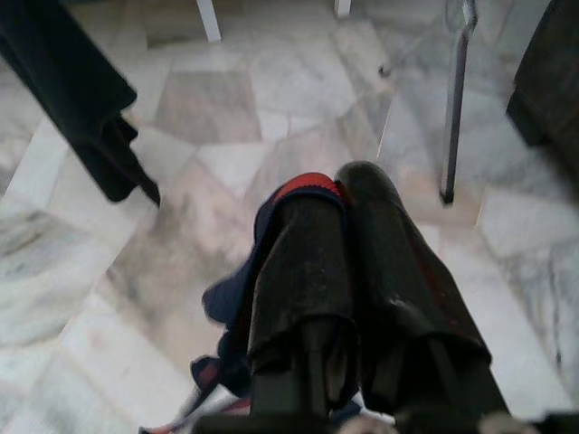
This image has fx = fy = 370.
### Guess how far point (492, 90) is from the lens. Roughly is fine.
~37in.

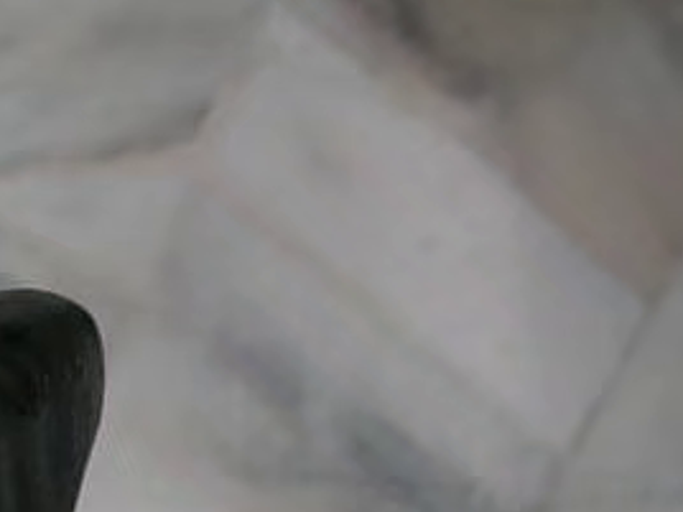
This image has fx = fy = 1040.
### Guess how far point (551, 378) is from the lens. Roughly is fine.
~25in.

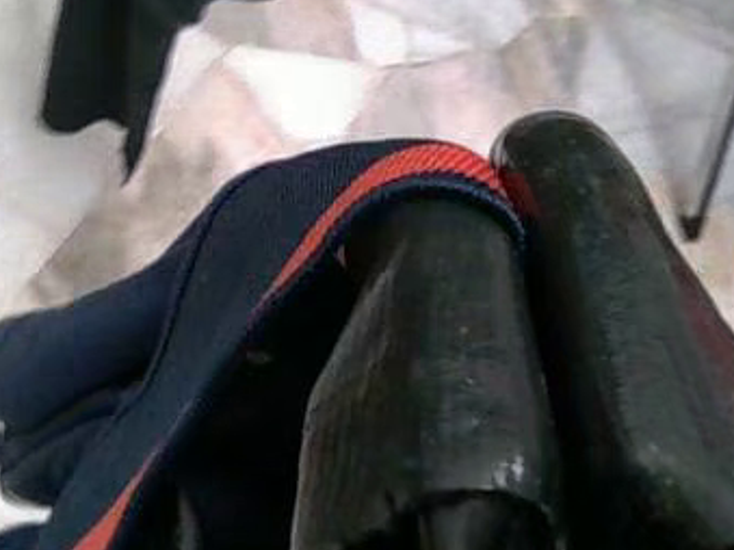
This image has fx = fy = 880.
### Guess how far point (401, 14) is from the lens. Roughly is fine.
~42in.

